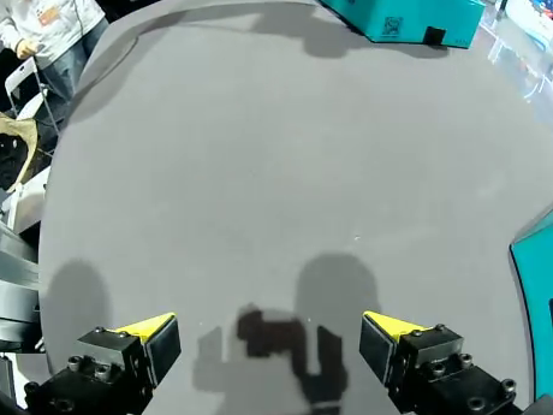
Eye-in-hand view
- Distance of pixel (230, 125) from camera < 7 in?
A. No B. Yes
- A. No
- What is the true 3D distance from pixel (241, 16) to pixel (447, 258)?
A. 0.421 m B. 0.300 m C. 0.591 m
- C. 0.591 m
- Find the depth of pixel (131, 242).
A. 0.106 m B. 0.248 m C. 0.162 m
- B. 0.248 m
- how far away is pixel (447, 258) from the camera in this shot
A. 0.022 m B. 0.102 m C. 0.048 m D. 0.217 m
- D. 0.217 m
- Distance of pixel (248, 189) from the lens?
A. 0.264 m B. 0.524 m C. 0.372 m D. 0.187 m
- A. 0.264 m
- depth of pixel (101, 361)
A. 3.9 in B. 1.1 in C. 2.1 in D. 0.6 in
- C. 2.1 in
